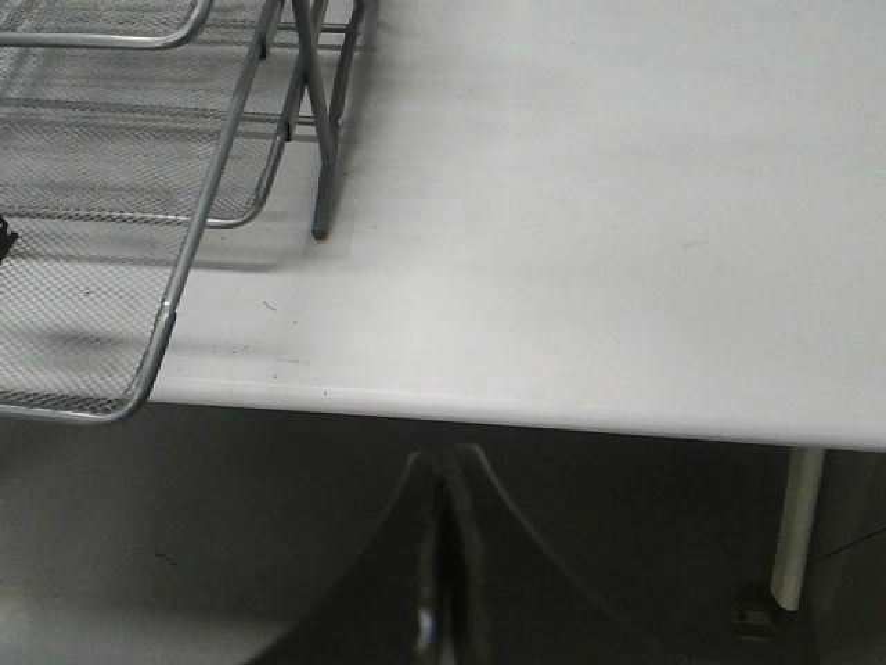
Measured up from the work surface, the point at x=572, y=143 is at 0 cm.
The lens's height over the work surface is 37 cm.
